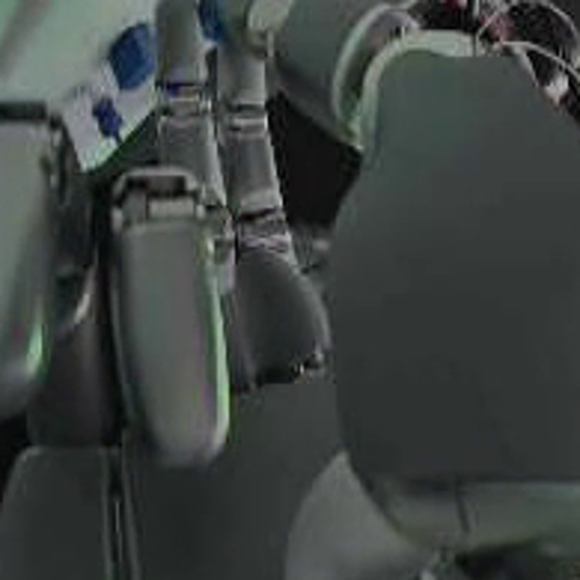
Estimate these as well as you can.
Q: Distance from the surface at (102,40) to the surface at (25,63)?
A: 3.8 centimeters.
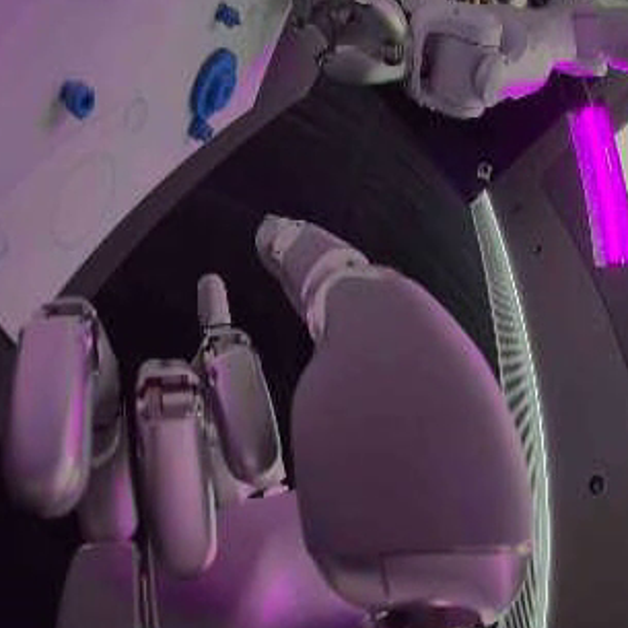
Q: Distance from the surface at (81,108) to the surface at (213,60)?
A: 15.9 centimeters.
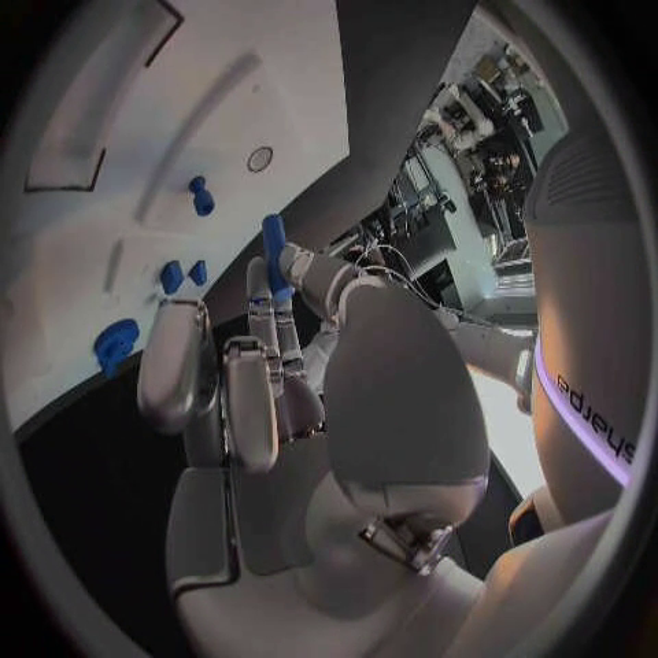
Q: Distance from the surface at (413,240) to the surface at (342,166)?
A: 139.2 centimeters.
